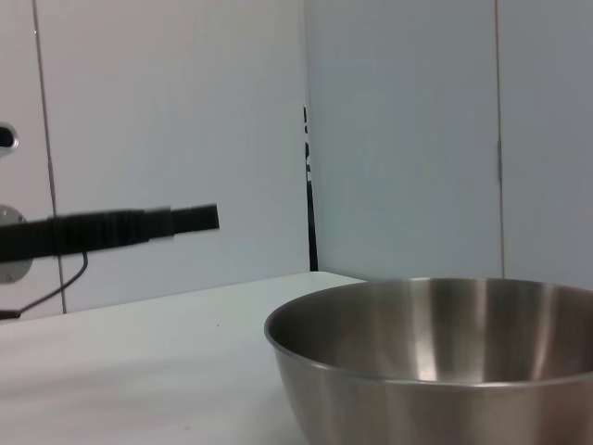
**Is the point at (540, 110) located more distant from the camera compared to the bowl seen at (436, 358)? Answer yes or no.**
yes

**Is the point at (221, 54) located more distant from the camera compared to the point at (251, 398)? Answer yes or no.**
yes

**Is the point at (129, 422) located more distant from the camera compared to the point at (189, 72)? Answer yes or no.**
no

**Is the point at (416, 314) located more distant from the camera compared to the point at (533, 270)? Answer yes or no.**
no

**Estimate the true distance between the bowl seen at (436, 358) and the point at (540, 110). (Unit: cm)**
The point at (540, 110) lies at a distance from the bowl seen at (436, 358) of about 33.9cm.

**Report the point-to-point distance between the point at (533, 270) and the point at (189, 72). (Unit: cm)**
The direct distance between the point at (533, 270) and the point at (189, 72) works out to 54.1cm.

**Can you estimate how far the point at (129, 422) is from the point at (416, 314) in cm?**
Straight-line distance, the point at (416, 314) to the point at (129, 422): 23.8cm.

